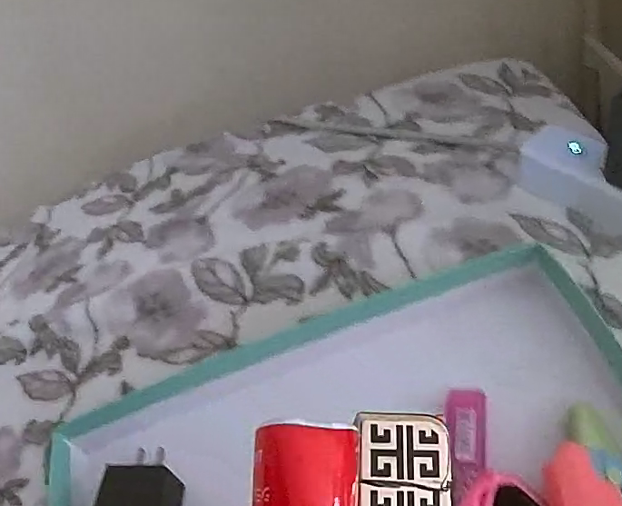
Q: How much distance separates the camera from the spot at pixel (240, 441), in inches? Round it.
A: 11 inches
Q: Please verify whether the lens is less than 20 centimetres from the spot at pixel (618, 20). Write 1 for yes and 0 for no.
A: 0
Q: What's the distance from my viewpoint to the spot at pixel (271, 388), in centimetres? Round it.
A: 29 centimetres
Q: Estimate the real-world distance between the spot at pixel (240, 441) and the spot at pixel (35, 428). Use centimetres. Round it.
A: 15 centimetres
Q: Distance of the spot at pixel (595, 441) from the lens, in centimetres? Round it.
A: 21 centimetres
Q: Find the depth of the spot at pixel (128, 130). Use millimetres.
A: 535 millimetres
